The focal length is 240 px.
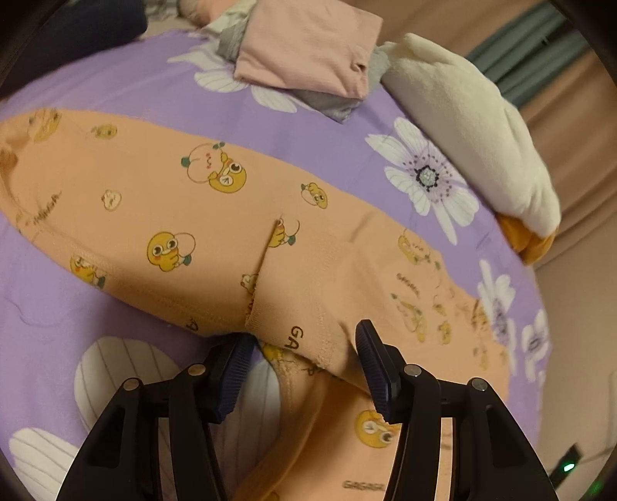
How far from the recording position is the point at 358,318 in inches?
5.26

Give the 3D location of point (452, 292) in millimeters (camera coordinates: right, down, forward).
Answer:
(160, 31, 227)

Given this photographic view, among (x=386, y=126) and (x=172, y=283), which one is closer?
(x=172, y=283)

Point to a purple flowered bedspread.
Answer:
(77,96)

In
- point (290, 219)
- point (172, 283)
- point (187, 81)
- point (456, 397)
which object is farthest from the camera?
point (187, 81)

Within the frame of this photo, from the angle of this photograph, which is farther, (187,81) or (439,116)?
(439,116)

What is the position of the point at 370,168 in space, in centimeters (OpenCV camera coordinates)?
(7.5, -11.4, 25.9)

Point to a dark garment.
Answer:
(77, 19)

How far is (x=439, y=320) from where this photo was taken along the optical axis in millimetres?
191

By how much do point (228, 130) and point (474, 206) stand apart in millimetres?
409

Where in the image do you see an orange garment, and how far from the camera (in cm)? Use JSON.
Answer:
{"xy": [192, 215], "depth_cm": 11.4}

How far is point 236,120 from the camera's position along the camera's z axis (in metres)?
0.175

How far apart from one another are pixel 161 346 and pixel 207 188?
0.298 feet

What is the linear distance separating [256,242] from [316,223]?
46 mm

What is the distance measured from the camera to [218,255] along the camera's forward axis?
0.365 feet

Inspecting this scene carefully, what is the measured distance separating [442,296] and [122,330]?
0.830 feet

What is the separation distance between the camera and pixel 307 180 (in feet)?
0.560

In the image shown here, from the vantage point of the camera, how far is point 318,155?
21.1 centimetres

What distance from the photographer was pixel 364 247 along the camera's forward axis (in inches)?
6.60

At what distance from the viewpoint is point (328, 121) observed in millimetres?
273
